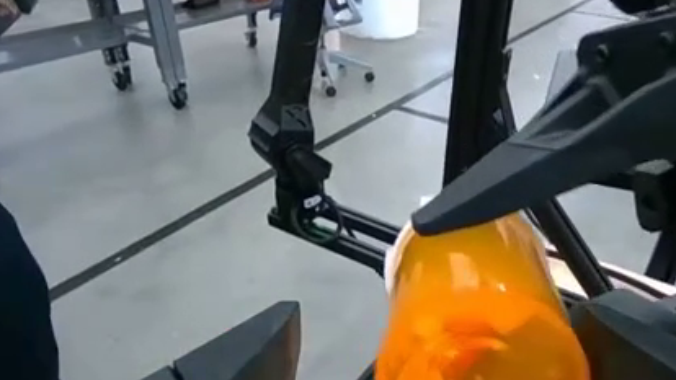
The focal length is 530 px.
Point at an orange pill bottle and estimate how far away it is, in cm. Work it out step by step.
Position in the image: (480, 367)
Opposite edges: (378, 359), (573, 335)
Apparent span = √((573 - 378)² + (359 - 335)²) = 196 px
True span ≈ 3.5 cm
Depth = focal length · true span / apparent span = 530 · 3.5 / 196 = 9.5 cm
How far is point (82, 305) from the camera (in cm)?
185.5
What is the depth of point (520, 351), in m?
0.093
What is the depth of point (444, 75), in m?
4.068
